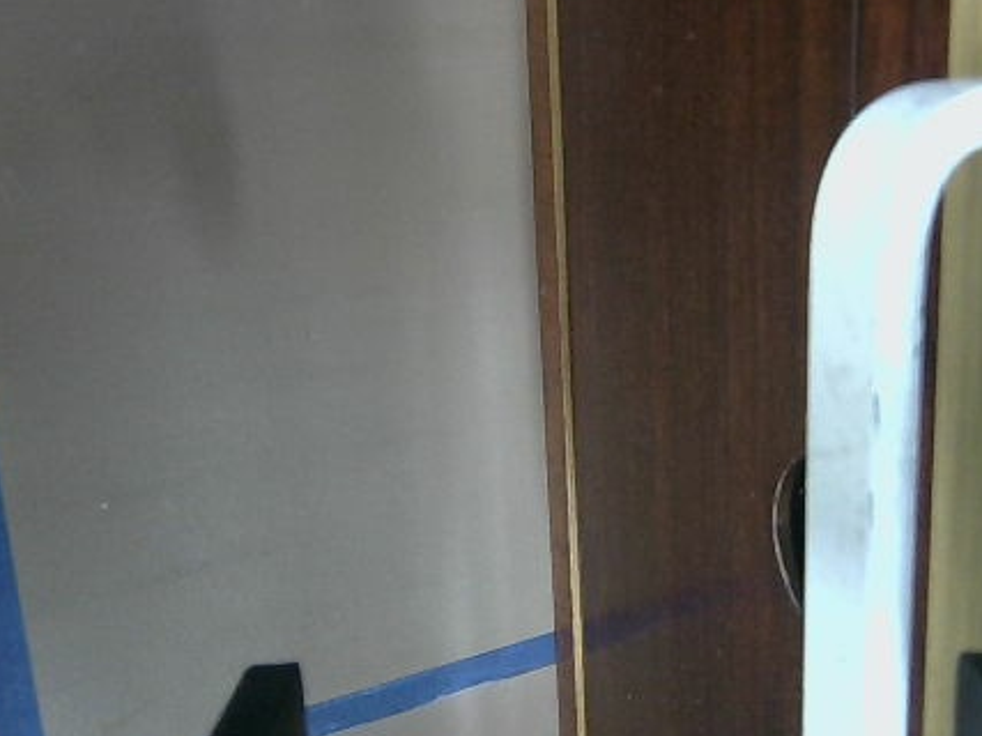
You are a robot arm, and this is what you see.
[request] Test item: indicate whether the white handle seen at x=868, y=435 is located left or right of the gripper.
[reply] Right
